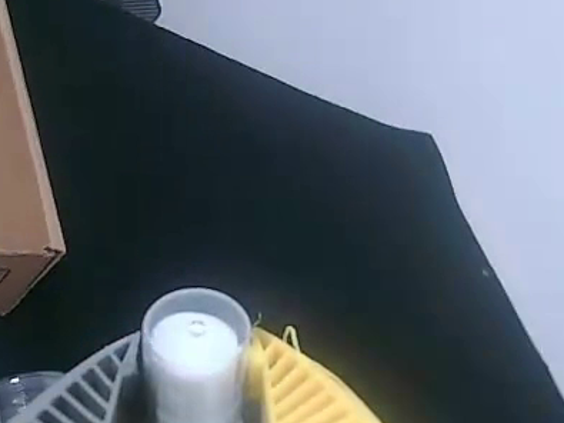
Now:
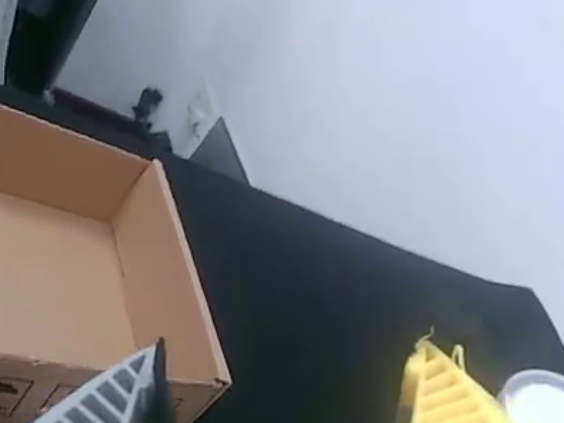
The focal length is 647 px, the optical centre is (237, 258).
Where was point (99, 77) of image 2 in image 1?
out of view
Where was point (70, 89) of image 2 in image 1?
out of view
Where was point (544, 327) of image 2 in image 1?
[436, 175]
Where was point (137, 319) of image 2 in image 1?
out of view
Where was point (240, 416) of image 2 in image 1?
[96, 277]
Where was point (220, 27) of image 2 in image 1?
out of view
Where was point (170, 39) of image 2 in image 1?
out of view
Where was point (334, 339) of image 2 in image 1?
[213, 191]
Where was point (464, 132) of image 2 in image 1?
out of view
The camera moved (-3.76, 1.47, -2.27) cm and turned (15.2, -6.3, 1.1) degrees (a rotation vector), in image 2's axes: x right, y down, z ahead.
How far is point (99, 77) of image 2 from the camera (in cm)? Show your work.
Match in image 1: out of view, so can't triangulate
Estimated depth: about 174.6 cm
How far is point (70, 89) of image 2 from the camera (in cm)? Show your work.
Match in image 1: out of view, so can't triangulate
Estimated depth: about 173.3 cm
